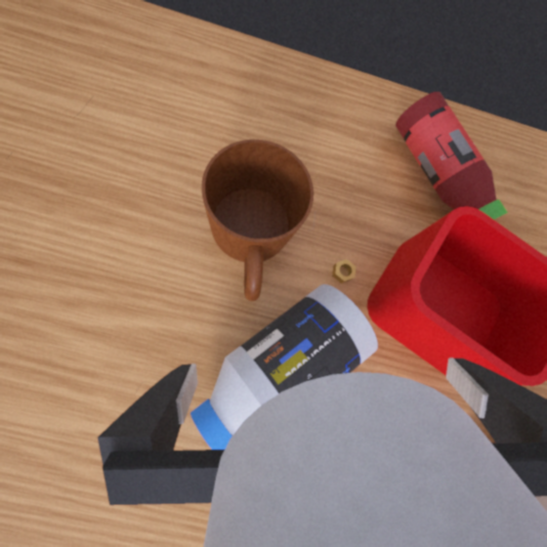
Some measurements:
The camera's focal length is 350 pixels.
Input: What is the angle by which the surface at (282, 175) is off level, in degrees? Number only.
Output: 86
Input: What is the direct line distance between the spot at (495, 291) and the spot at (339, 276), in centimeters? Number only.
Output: 13.4
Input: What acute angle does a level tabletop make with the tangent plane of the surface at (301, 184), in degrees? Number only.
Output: 86
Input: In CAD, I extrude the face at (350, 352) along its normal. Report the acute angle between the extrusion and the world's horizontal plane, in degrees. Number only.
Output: 60
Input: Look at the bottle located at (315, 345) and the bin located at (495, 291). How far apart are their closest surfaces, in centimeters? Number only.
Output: 2.7
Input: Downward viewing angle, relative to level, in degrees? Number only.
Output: 74
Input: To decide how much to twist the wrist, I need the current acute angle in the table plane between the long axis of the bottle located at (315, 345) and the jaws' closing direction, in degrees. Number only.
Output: 36
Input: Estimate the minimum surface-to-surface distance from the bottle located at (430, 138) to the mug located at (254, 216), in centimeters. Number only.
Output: 12.3
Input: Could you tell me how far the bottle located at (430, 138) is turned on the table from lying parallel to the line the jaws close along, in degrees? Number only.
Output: 64
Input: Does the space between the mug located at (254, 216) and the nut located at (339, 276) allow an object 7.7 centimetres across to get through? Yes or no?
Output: no
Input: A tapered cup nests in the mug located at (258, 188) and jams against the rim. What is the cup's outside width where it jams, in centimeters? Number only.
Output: 6.8
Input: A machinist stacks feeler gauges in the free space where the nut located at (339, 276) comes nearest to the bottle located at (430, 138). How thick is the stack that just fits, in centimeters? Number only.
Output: 10.0
